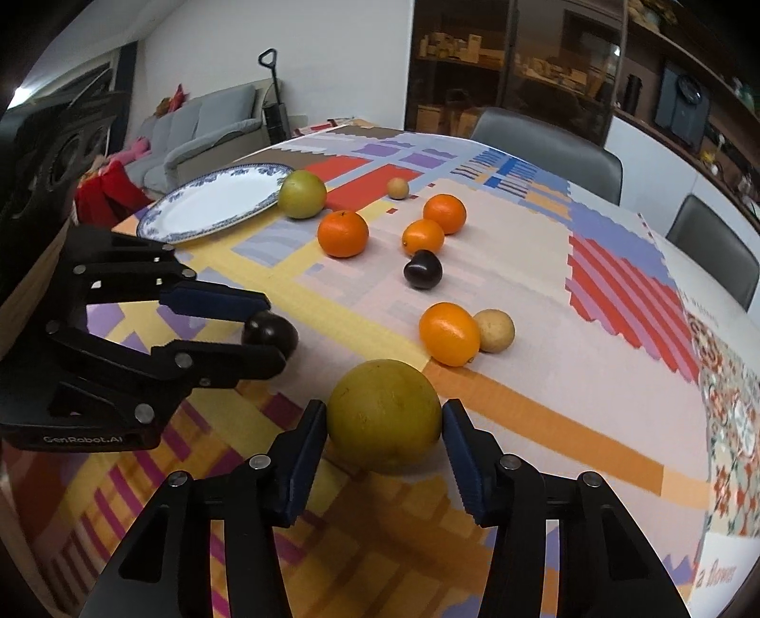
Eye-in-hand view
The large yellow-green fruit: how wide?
4.4 cm

